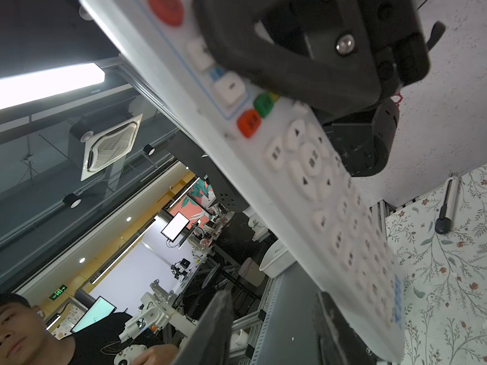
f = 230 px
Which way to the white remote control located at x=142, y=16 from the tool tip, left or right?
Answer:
Looks like left.
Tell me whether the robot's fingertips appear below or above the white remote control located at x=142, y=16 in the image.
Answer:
In the image, the robot's fingertips are below the white remote control located at x=142, y=16.
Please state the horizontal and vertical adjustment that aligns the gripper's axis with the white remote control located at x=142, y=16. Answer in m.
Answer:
It's 0.031 m left and 0.094 m up in the gripper's frame.
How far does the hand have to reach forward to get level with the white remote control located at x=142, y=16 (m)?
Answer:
Still 0.007 m.
